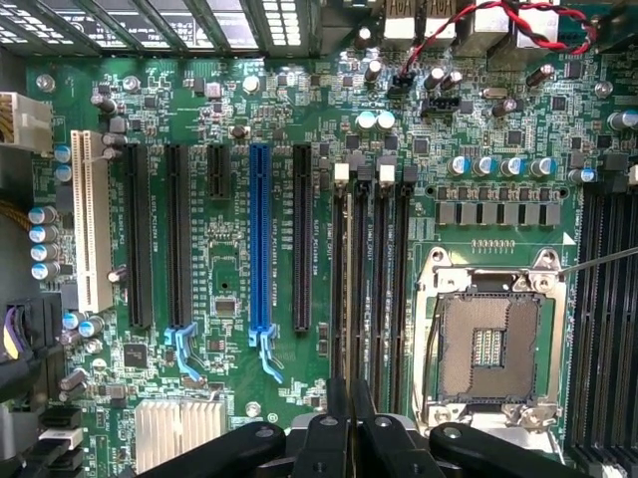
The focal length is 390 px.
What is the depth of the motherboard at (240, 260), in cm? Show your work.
Actual size: about 27.2 cm
Edge pixels: (34, 269), (578, 247)
Size in pixels = sqrt((578 - 34)^2 + (269 - 247)^2) = 544 px
Depth = focal length * actual size / size in pixels = 390 * 27.2 / 544 = 19.5 cm
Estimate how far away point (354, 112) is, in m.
0.193
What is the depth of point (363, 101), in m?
0.192
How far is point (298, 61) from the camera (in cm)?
19.0
